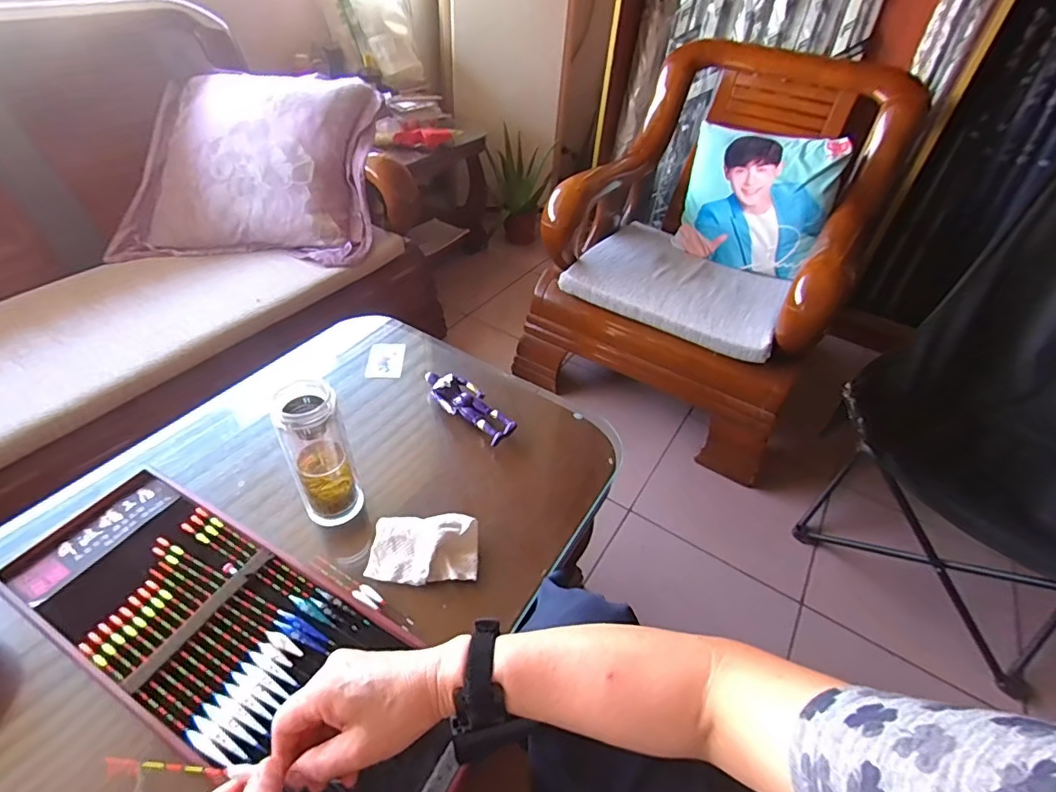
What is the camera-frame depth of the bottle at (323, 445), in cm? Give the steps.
Edge pixels: (296, 380), (337, 526)
Actual size parallel to the image plane ≈ 17.9 cm
Size in the image = √((337 − 296)² + (526 − 380)²) = 152 px
Focal length ≈ 520 px
Distance from the camera = focal length × actual size ÷ size in the image = 520 × 17.9 ÷ 152 = 61.2 cm
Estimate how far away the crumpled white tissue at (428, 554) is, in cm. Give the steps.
Edge pixels: (369, 553), (478, 547)
Actual size parallel to the image plane ≈ 13.1 cm
Size in the image = √((478 − 369)² + (553 − 547)²) = 109 px
Distance from the camera = focal length × actual size ÷ size in the image = 520 × 13.1 ÷ 109 = 62.5 cm
